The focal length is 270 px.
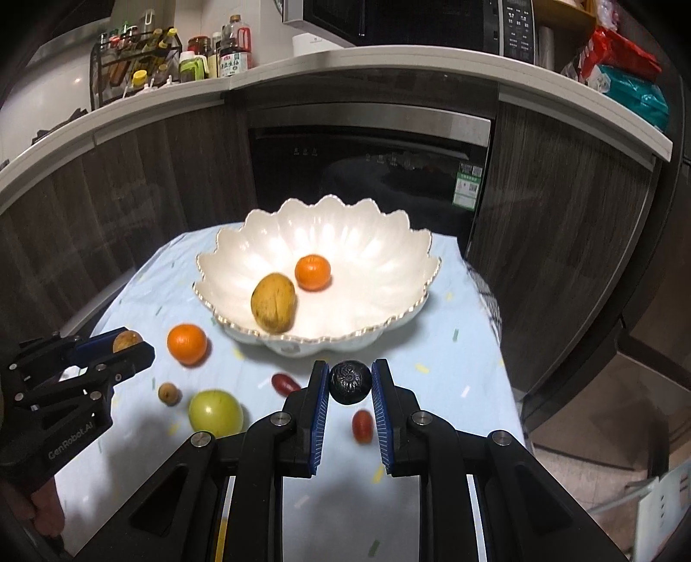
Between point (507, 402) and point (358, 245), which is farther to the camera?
point (358, 245)

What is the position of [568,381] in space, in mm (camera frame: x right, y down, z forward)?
(505, 192, 437)

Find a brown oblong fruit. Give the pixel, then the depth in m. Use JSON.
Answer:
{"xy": [273, 301], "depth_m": 0.271}

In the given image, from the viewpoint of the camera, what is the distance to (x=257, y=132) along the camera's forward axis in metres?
0.565

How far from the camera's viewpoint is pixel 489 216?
426mm

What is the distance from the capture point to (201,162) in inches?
21.30

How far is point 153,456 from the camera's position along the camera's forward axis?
0.544 feet

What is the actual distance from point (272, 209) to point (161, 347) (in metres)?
0.547

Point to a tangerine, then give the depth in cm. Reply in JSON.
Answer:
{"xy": [312, 271], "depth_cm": 31.3}

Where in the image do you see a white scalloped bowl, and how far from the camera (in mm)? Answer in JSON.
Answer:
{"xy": [380, 255], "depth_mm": 365}

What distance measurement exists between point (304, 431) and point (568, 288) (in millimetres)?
559

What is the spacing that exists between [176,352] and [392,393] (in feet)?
0.787

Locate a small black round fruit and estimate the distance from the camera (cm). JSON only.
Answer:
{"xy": [351, 383], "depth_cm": 11.4}

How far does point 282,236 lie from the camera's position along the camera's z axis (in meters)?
0.387

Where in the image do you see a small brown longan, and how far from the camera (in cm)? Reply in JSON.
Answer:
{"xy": [169, 394], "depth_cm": 20.7}

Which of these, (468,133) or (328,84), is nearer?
(468,133)

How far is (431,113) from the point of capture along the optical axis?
36.1 centimetres

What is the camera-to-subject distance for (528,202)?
1.197 feet

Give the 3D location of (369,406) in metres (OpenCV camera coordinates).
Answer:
(0.018, 0.096, 0.223)

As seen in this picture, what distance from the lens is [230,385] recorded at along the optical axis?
0.237m

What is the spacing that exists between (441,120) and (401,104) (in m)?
0.078

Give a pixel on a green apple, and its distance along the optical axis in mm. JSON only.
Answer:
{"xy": [215, 413], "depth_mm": 173}
